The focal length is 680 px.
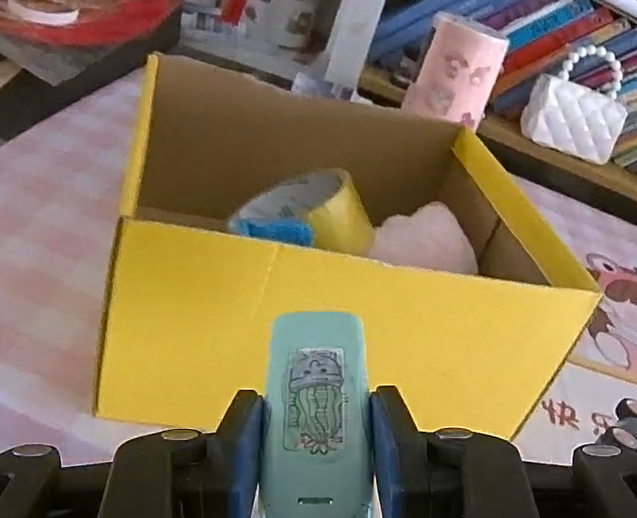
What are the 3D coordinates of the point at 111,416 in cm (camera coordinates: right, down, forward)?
(-10.3, 7.9, 32.2)

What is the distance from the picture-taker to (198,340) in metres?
0.30

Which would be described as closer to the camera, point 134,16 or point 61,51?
point 61,51

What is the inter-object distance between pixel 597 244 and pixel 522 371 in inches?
16.91

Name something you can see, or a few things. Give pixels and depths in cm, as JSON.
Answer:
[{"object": "mint-green stapler", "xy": [314, 433], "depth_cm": 11.9}, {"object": "yellow cardboard box", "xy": [215, 326], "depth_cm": 29.8}]

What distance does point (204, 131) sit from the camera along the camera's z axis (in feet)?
1.54

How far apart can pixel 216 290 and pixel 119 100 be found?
0.43 meters

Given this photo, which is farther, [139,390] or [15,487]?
[139,390]

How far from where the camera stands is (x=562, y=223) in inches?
28.93

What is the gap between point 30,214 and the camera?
447 mm

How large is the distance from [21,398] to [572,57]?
736 millimetres

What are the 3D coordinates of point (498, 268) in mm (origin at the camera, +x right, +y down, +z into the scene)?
(117, 7, 431)

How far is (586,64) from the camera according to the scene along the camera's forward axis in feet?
2.69

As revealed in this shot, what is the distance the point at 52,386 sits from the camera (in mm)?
328

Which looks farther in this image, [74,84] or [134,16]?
[134,16]

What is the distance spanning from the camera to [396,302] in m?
0.31

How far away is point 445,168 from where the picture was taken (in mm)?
513

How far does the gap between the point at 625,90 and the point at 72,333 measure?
76.3 centimetres
